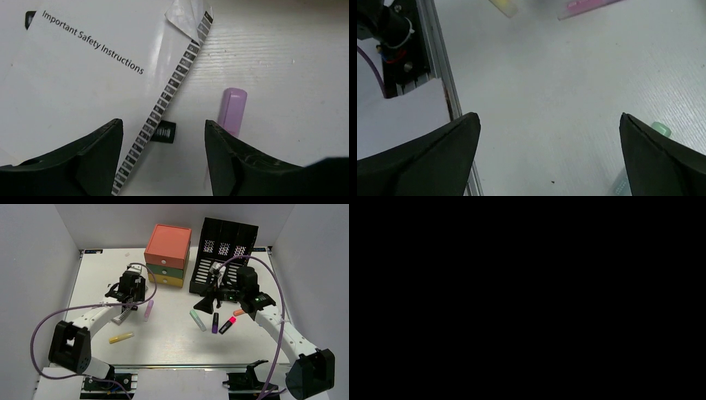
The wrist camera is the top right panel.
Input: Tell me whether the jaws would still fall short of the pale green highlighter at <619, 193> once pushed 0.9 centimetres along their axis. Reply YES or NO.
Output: YES
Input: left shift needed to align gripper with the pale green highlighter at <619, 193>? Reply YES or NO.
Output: NO
